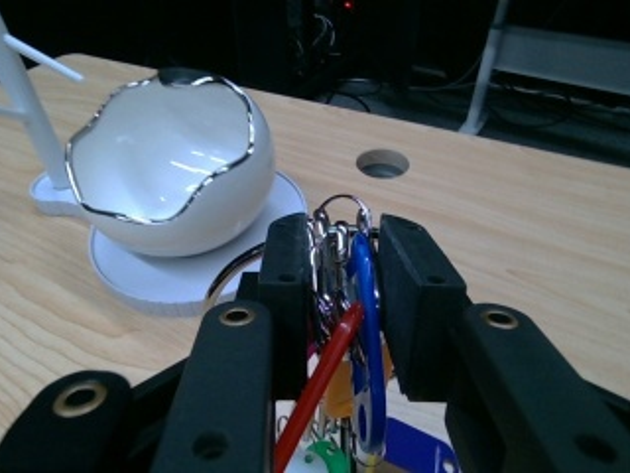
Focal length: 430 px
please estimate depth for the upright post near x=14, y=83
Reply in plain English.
It's roughly 0.310m from the lens.
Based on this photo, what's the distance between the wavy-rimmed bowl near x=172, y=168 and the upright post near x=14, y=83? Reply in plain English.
roughly 0.147m
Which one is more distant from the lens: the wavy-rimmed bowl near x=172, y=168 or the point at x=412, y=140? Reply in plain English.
The point at x=412, y=140 is deeper.
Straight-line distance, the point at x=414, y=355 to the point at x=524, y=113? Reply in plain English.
Roughly 1.936m in a straight line.
